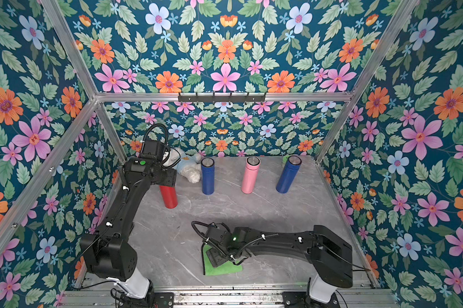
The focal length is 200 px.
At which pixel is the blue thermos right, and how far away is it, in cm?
(289, 173), 97.7 cm
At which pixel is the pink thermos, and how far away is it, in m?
(250, 173), 0.950 m
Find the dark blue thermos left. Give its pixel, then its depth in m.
(208, 173), 0.948 m
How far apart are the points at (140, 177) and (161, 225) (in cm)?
48.2
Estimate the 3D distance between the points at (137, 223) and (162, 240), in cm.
15.0
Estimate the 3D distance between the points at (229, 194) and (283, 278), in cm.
44.3
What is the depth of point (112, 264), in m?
0.44
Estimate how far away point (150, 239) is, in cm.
92.2
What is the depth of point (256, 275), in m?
0.82
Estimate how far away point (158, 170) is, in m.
0.61
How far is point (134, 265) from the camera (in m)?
0.50
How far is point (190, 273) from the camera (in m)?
0.83
